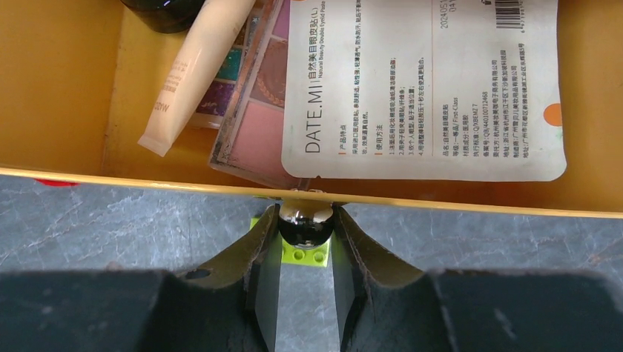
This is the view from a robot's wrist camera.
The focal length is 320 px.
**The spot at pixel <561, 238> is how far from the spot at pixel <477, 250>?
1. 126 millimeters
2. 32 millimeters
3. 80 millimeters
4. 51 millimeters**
3.

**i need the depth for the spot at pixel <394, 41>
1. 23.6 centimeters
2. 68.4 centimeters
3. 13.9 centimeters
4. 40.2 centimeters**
3.

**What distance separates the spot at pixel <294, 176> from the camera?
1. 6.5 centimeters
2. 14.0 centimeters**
2.

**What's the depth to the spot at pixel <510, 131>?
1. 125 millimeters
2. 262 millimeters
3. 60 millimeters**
1.

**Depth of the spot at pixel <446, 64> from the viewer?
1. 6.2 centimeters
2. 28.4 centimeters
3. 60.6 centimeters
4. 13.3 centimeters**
4.

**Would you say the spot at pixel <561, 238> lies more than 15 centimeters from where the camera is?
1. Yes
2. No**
1.

